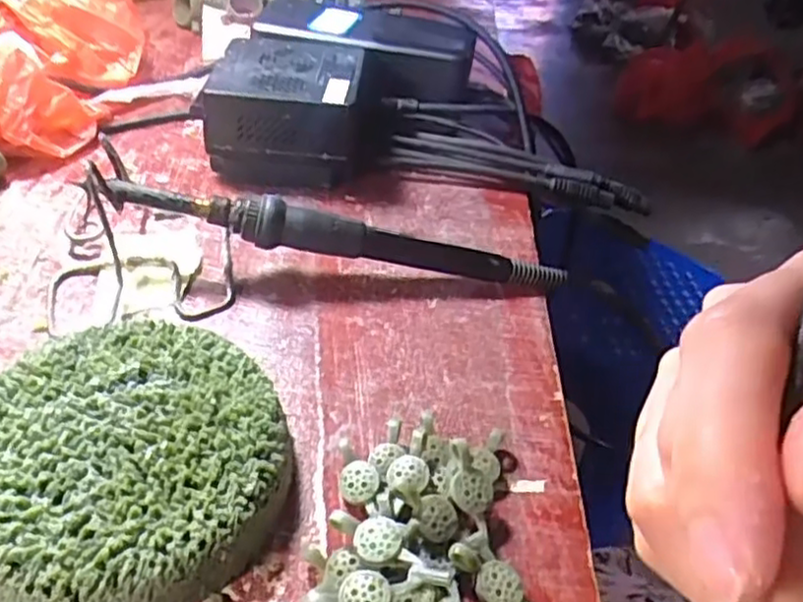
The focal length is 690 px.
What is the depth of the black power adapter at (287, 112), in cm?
37.7
